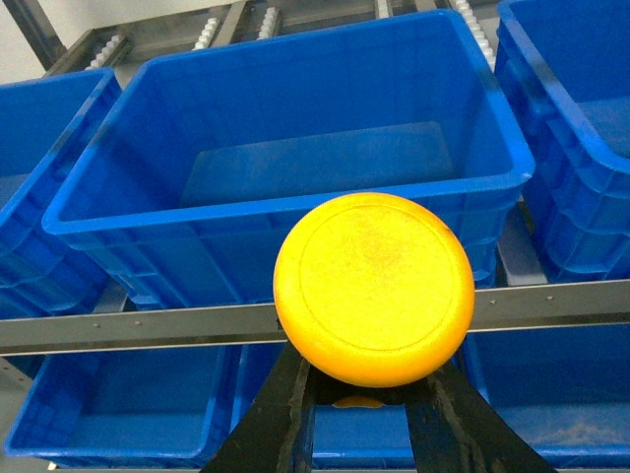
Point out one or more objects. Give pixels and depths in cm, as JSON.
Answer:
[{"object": "yellow button", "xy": [373, 287], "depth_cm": 6.9}, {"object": "deep blue box", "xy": [295, 167], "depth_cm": 59.6}]

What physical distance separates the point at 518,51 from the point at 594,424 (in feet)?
2.33

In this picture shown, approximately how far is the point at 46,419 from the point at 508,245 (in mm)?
983

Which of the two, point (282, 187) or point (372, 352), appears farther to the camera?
point (282, 187)

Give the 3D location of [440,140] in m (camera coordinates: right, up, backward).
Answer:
(0.170, 0.153, -0.571)

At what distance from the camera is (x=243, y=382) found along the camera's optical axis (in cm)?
78.2

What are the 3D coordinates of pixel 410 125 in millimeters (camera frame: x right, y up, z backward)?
(135, 184, -602)

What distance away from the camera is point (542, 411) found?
0.79m

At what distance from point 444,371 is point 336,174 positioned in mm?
512

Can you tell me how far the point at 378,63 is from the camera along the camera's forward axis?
0.53 metres

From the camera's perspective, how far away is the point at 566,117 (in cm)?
32.9

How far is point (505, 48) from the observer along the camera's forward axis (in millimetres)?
458

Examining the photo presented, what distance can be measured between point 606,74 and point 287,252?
661 mm

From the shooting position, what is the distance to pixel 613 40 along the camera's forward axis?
0.51 m

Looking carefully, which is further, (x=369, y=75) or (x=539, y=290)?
(x=369, y=75)

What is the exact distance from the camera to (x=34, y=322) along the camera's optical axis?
47.9cm

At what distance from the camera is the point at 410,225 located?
7.4 centimetres

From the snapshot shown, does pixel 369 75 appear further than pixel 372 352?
Yes
